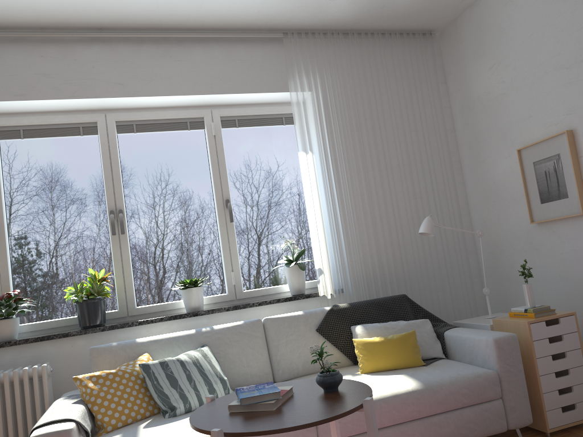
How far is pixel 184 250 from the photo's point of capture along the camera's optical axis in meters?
3.68

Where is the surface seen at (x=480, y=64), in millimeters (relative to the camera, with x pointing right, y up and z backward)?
(1426, 1226, -3802)

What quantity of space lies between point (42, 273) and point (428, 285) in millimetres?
2757

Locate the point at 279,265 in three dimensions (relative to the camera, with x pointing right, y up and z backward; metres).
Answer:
(-0.09, -0.29, -3.87)

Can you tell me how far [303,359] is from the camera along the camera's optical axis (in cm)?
314

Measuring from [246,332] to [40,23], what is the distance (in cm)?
237

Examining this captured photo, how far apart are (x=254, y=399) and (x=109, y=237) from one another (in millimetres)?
2297

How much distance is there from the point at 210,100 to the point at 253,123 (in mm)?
378

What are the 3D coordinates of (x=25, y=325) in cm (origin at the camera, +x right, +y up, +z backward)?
(-174, -64, -329)

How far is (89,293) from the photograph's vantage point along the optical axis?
3.21 meters

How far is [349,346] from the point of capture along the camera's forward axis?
3223mm

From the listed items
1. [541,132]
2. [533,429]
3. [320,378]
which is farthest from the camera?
[541,132]

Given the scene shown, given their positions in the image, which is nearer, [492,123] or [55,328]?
[55,328]

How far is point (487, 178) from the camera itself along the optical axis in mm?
3874

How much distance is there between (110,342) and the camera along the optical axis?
323cm

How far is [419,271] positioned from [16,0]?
3.19 meters

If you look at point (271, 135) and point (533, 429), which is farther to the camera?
point (271, 135)

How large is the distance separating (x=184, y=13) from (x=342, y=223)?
5.94ft

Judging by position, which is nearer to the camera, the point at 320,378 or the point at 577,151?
the point at 320,378

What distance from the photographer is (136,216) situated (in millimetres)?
3617

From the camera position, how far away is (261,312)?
3526 mm

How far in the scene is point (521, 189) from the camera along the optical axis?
3.55 metres

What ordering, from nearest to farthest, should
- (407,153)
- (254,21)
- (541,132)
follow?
(541,132), (254,21), (407,153)
